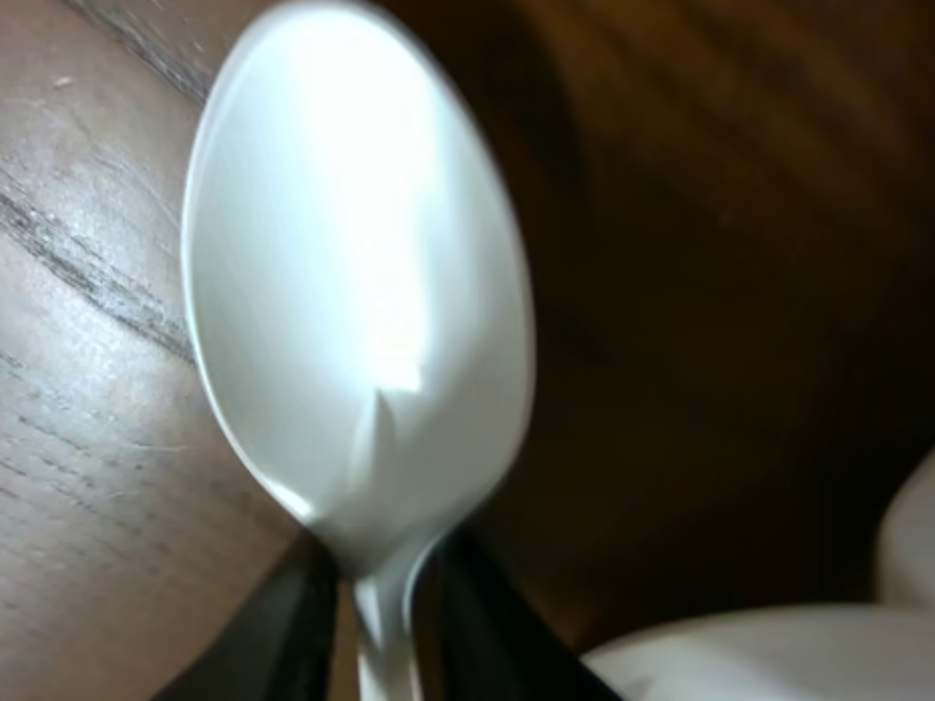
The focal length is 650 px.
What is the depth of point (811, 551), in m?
0.094
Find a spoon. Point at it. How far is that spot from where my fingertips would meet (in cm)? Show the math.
Where the fingertips would meet: pixel (372, 576), depth ≈ 9.5 cm
Spoon: pixel (360, 296), depth ≈ 7.4 cm
Forward = object depth - fingertip depth = 7.4 - 9.5 = -2.1 cm
Right of the fingertips ≈ -0.1 cm
Down from the fingertips ≈ -3.9 cm
Straight-line distance = √(forward² + right² + down²) = √((-2.1)² + (-0.1)² + (-3.9)²) = 4.4 cm
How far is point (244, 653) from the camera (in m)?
0.059
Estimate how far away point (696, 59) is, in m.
0.067
